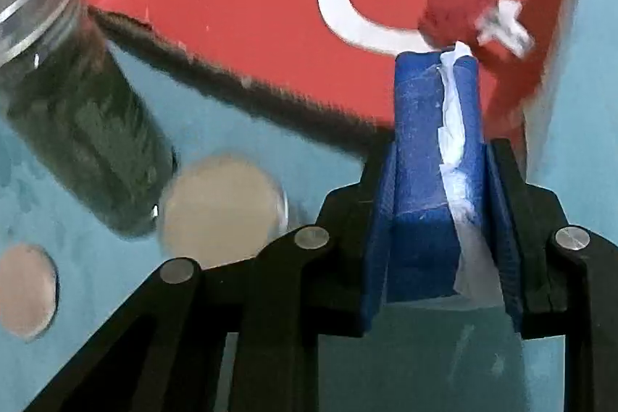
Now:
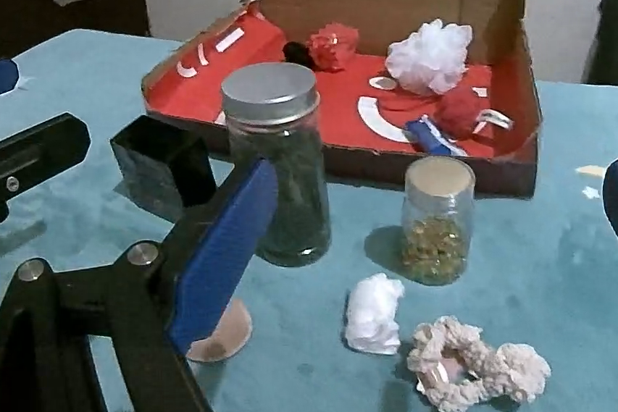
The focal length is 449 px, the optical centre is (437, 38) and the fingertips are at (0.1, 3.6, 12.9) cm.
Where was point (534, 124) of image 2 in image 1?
[545, 66]
